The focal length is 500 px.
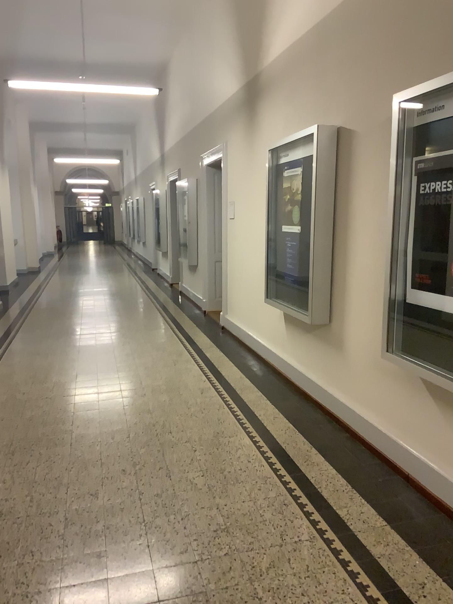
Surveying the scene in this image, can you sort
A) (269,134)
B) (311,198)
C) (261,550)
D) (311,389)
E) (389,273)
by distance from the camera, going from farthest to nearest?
(269,134) → (311,389) → (311,198) → (389,273) → (261,550)

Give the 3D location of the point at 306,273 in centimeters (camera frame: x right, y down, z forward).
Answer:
(66, -18, 408)

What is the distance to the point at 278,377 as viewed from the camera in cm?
491

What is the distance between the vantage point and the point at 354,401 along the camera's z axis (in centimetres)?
360

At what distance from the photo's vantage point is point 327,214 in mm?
3758

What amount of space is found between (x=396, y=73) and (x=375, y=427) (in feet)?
7.22

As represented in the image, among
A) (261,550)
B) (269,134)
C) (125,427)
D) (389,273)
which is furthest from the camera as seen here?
(269,134)

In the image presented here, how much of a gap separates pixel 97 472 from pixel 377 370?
6.25 feet

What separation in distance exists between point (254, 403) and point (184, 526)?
1662 millimetres

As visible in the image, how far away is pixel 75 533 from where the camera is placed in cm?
249

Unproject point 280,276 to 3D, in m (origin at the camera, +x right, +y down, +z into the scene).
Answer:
(0.51, -0.18, 4.58)

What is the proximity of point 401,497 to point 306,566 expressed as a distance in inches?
31.6

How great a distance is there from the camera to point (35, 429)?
3.67 m

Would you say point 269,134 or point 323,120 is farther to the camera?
point 269,134

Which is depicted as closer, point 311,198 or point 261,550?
point 261,550

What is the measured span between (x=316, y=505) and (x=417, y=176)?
186 centimetres

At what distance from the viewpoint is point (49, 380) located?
4.75 m

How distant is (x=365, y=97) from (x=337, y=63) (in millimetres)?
536

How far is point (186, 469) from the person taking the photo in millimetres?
3102

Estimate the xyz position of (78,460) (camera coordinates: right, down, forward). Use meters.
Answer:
(-0.95, 1.06, 3.21)

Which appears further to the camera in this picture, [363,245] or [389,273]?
[363,245]

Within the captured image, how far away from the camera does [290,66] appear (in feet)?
14.7

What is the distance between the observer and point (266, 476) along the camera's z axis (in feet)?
9.91
